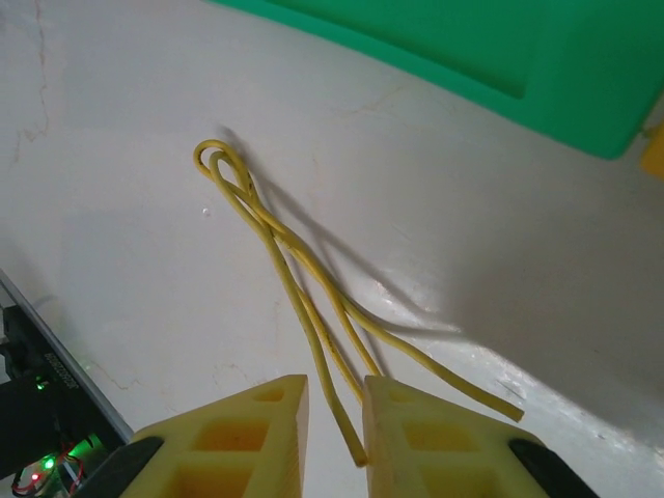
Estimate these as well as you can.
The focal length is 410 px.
**What's the depth of pixel (256,307) in this frame?**
About 6.2 inches.

**From this vantage point, how far off is pixel (399,274)?**
About 4.7 inches.

**Estimate the camera's range to pixel (230,478).**
About 2.3 inches.

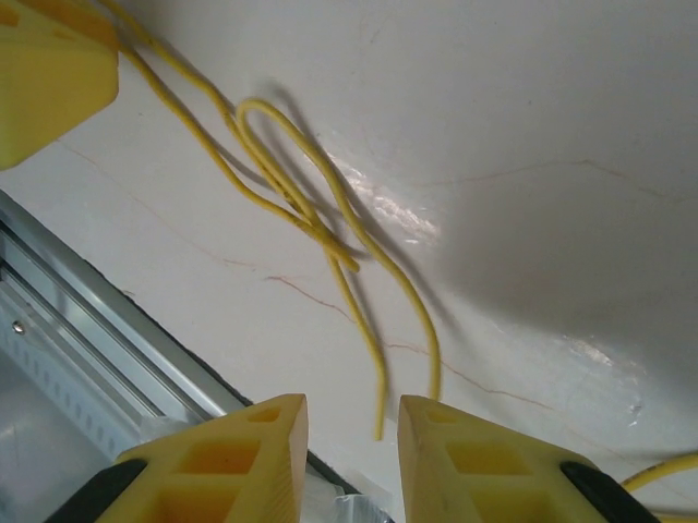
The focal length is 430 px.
**What's the depth of pixel (300,161) in this frame?**
About 5.0 inches.

**From this vantage point, how far off is pixel (614,361)?**
About 4.0 inches.

**Estimate the camera's range to pixel (151,26).**
About 5.4 inches.

